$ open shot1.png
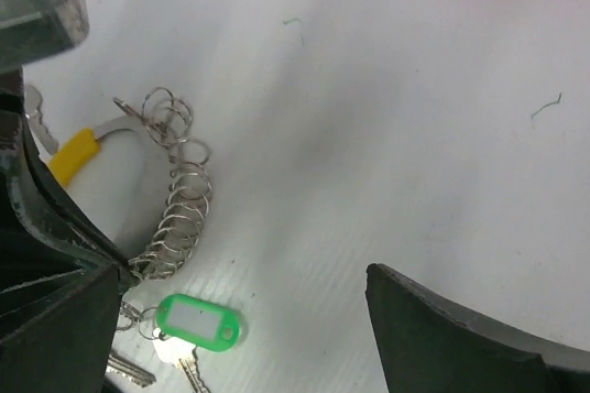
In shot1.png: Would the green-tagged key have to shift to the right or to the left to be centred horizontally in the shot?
right
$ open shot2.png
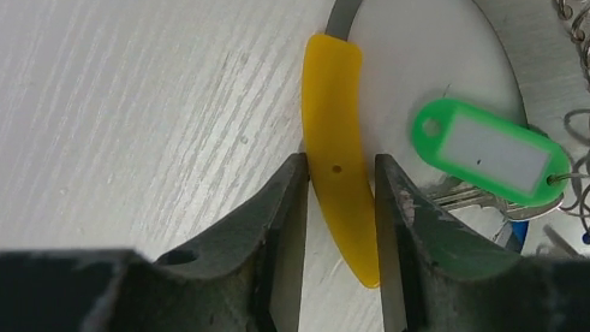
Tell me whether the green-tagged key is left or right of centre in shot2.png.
right
